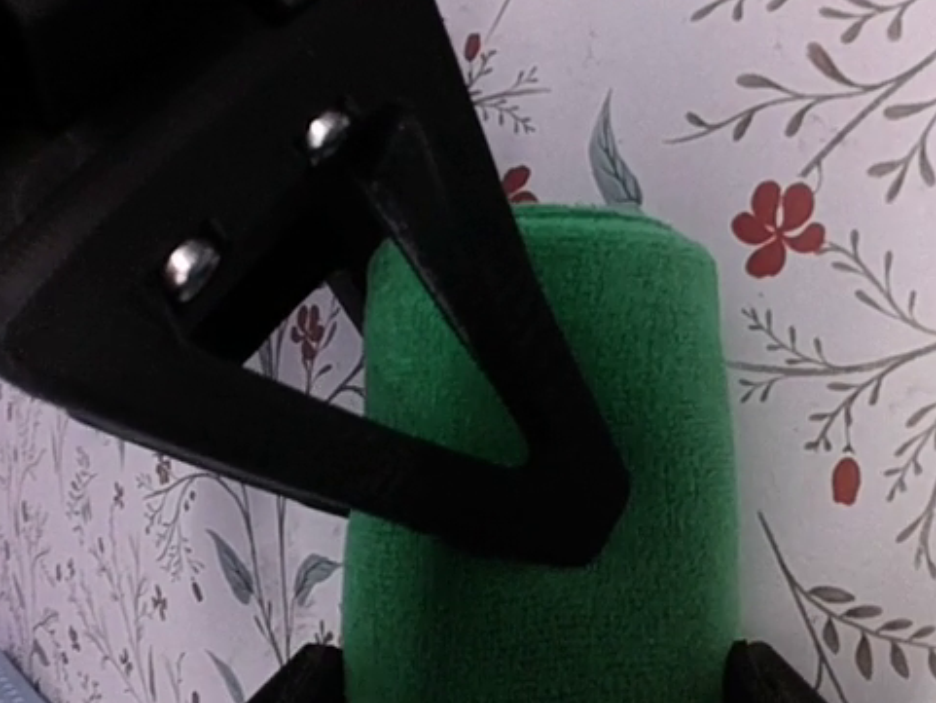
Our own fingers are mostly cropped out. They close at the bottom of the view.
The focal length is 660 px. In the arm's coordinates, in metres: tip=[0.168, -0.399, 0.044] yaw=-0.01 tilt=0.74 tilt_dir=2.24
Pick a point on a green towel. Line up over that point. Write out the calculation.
Green towel: pixel (559, 665)
Spot straight below the gripper: (535, 679)
Error right in the picture ≈ 0.007 m
Error up in the picture ≈ 0.006 m
Picture right, in the arm's axes = (cos(yaw), sin(yaw)) = (cos(-0.01), sin(-0.01)) = (1.000, -0.010)
Picture up, in the arm's axes = (-sin(yaw), cos(yaw)) = (0.010, 1.000)
Move = error right · picture right + error up · picture up = 0.007 · (1.000, -0.010) + 0.006 · (0.010, 1.000) = (0.007, 0.006) m
Target = tip + move = (0.168, -0.399) + (0.007, 0.006) = (0.175, -0.393) m
Length of the move = √(0.007² + 0.006²) = 0.009 m
Lined up to begin with (within 0.02 m)? 0.009 < 0.02, so yes
